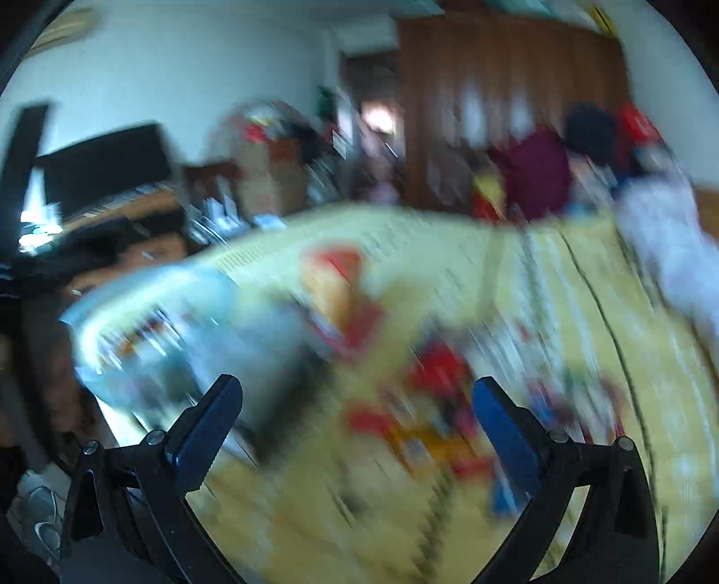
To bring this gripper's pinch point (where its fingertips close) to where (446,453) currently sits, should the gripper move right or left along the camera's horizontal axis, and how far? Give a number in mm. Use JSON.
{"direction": "right", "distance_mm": 101}

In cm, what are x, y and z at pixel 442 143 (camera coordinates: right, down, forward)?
(62.8, -117.6, 176.7)

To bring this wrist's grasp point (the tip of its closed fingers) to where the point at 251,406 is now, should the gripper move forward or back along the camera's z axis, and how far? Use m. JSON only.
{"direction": "forward", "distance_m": 0.093}

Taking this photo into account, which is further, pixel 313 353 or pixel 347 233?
pixel 347 233

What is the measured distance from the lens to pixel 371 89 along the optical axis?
2.290 m

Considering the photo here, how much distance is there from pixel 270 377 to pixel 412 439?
0.605 ft

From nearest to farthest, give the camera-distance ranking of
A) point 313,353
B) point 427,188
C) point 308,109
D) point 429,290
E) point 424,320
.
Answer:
point 313,353, point 424,320, point 429,290, point 427,188, point 308,109

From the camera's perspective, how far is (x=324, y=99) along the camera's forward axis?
229.2 cm

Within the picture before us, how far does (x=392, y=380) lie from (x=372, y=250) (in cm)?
54.9

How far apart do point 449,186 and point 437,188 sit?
3.99 inches

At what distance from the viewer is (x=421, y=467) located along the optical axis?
0.267m

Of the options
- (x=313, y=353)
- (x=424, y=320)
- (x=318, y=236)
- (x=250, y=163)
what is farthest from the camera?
(x=250, y=163)

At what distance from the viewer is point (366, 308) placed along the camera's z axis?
52.1 centimetres

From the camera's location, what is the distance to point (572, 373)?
0.357m

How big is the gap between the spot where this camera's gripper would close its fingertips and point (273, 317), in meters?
0.198

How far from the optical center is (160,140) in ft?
3.727

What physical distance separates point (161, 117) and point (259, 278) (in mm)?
1557

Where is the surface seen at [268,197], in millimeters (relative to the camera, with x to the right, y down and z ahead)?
(-598, -674, 1666)

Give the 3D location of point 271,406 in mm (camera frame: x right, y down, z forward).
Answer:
(-88, 107, 254)

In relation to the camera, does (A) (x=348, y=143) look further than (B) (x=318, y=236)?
Yes

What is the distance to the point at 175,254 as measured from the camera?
1.190 metres

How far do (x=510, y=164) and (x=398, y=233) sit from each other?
960 millimetres

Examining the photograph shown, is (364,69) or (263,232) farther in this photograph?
(364,69)

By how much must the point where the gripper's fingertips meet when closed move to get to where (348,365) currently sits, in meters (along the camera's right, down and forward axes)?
(-0.017, 0.068, 0.299)

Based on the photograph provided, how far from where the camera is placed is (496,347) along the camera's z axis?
381 mm

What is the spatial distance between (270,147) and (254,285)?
1.397 meters

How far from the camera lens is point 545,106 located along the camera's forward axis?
4.121 feet
